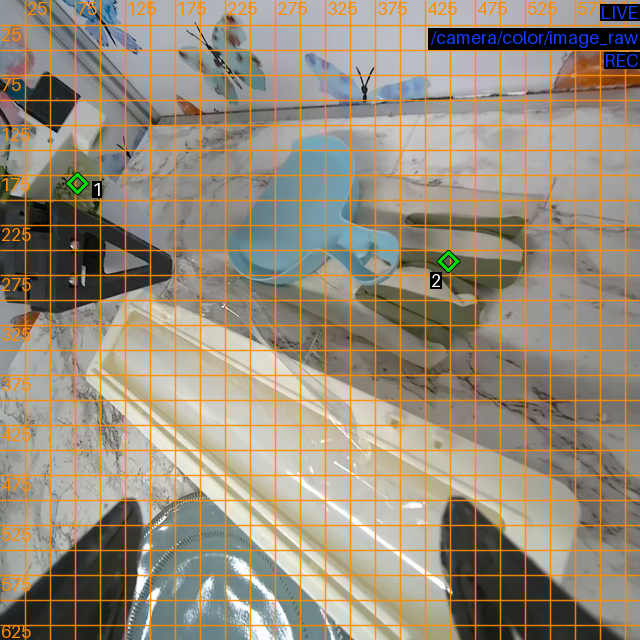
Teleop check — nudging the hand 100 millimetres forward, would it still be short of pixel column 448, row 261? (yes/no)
Yes.
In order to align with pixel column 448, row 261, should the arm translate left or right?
Right.
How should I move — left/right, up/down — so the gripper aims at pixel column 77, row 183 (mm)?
Left 183 millimetres; up 46 millimetres.
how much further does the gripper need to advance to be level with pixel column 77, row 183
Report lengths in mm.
Around 268 millimetres.
